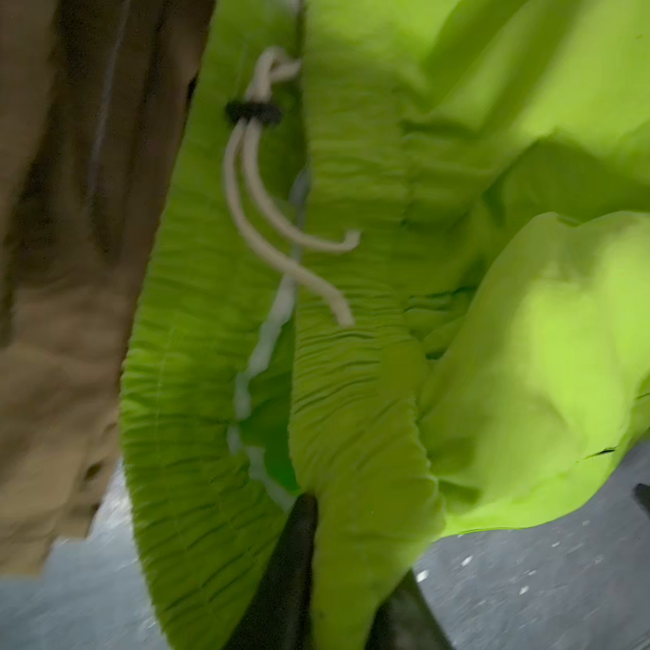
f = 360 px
[request] Is the white drawstring at pixel (249,129) inside 0.3 meters of the manipulator's finger tips? Reply YES or NO.
[reply] YES
